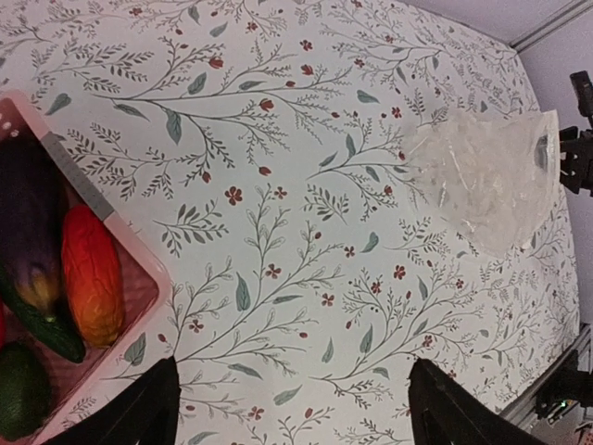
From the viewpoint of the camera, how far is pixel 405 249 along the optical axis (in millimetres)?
344

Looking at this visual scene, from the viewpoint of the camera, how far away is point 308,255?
0.997 feet

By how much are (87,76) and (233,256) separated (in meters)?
0.242

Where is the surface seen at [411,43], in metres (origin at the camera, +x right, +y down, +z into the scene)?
(0.185, -0.273, 0.418)

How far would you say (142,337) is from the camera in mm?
241

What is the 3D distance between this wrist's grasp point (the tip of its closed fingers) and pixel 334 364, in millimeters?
225

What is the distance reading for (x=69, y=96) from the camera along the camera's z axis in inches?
9.77

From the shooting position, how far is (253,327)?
0.275 meters

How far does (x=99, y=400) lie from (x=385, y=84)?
48.0 centimetres

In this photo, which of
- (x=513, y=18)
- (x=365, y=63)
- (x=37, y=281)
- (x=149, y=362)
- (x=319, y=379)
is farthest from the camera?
(x=513, y=18)

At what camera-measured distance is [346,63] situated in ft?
1.191

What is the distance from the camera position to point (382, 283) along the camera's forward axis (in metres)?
0.326

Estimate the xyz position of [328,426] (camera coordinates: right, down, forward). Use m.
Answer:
(0.036, 0.217, 0.279)

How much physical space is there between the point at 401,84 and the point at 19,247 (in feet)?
1.492

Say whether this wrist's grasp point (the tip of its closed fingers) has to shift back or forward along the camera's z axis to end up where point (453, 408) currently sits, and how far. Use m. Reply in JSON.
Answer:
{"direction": "back", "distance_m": 0.031}

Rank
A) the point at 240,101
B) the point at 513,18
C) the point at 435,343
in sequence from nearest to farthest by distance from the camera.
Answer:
the point at 240,101 → the point at 435,343 → the point at 513,18

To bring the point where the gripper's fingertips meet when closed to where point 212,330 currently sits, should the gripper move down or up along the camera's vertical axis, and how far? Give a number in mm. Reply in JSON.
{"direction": "down", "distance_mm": 48}

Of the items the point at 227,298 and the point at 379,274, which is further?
the point at 379,274

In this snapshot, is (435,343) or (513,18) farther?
(513,18)

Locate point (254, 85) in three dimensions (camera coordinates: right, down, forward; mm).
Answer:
(-42, -141, 316)

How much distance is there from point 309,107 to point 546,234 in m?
0.506

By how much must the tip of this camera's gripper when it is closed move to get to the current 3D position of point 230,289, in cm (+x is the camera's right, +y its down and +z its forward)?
(-5.7, 1.2, 18.1)

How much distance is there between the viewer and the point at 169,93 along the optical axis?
284mm

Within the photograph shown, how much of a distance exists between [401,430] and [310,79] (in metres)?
0.431

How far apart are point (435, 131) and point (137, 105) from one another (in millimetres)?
371

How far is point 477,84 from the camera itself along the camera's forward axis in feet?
1.515

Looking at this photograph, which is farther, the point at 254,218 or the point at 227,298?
the point at 254,218
